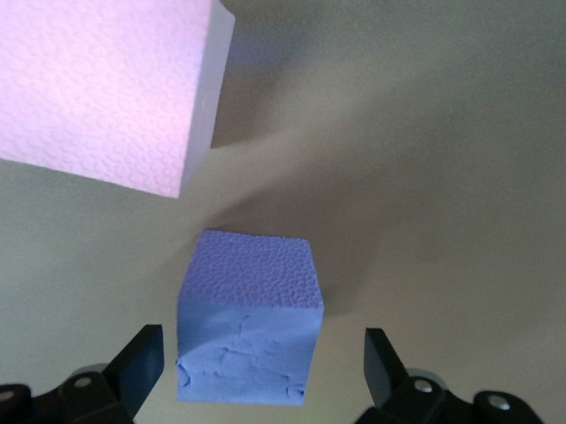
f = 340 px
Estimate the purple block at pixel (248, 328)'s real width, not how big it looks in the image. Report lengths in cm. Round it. about 6 cm
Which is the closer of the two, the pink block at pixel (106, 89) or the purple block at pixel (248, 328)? the pink block
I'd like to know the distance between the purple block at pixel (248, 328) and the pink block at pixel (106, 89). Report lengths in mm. about 101 mm
